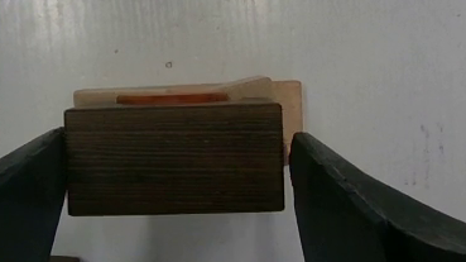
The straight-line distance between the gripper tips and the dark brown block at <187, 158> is 16 millimeters.
